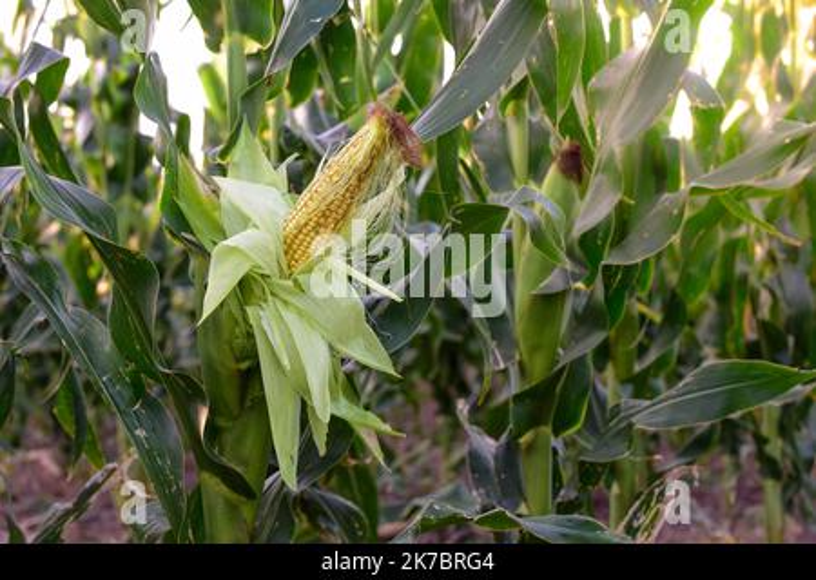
How far does the green leaf at <278, 403> lie from the point of view of this shot, in feet? Reply in plain English. The camera is 4.6 feet from the green leaf at <278, 403>.
